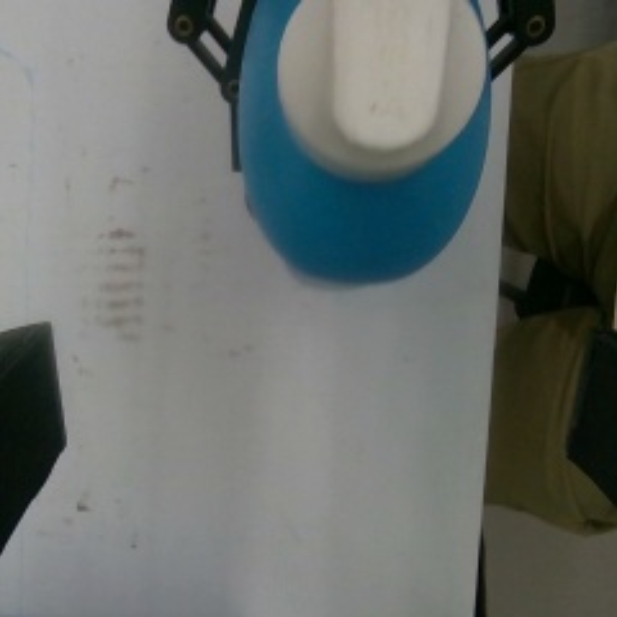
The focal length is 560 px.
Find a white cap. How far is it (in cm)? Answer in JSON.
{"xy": [384, 57], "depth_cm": 7.8}
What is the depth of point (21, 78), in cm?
35.8
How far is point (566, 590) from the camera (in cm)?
97.4
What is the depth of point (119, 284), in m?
0.359
